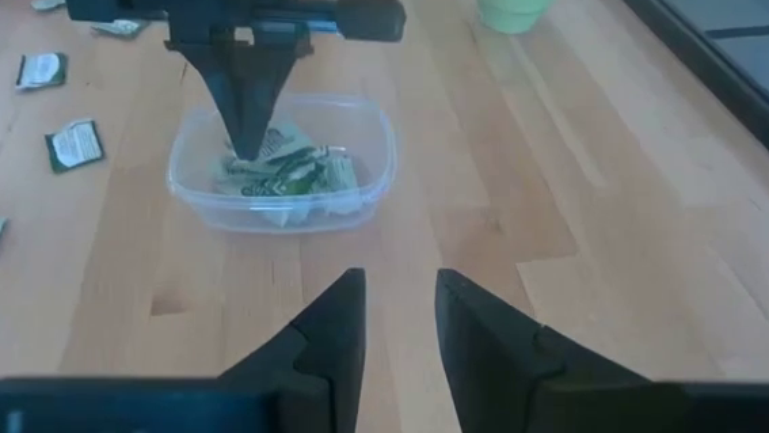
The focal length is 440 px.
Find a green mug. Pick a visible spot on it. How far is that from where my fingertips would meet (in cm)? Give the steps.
Where the fingertips would meet: at (400, 298), depth ≈ 10.9 cm
Green mug: at (513, 11), depth ≈ 43.0 cm
Ahead = object depth - fingertip depth = 43.0 - 10.9 = 32.1 cm
Right of the fingertips ≈ 14.3 cm
Down from the fingertips ≈ -22.7 cm
Straight-line distance = sqrt(ahead^2 + right^2 + down^2) = sqrt(32.1^2 + 14.3^2 + (-22.7)^2) = 41.8 cm
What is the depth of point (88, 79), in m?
0.41
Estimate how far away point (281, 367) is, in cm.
6.1
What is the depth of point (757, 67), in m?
1.86
